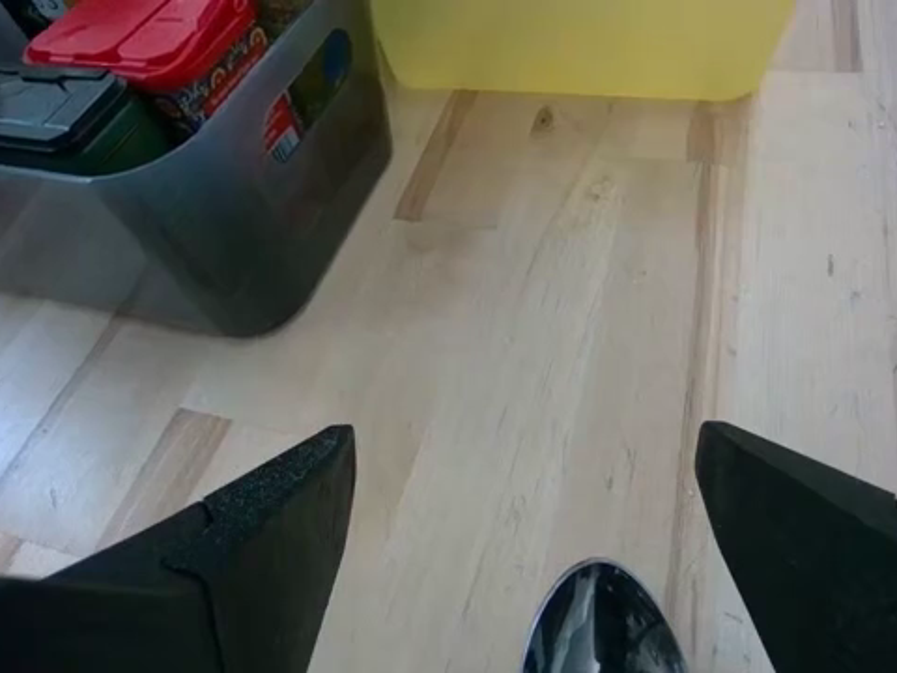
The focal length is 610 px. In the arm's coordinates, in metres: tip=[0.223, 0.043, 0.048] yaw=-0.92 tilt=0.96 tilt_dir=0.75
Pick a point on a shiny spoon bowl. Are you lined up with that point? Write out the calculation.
Shiny spoon bowl: at (604, 619)
Spot straight below the gripper: (546, 549)
Offset right in the image: about 0.012 m
Offset up in the image: about -0.022 m
Image right, in the arm's axes = (cos(yaw), sin(yaw)) = (cos(-0.92), sin(-0.92)) = (0.606, -0.796)
Image up, in the arm's axes = (-sin(yaw), cos(yaw)) = (0.796, 0.606)
Move = offset right * image right + offset up * image up = 0.012 * (0.606, -0.796) + (-0.022) * (0.796, 0.606) = (-0.010, -0.023) m
New position = tip + move = (0.223, 0.043) + (-0.010, -0.023) = (0.213, 0.020) m
Length of the move = sqrt((-0.010)^2 + (-0.023)^2) = 0.025 m
Lined up (within 0.02 m)? 0.025 >= 0.02, so no
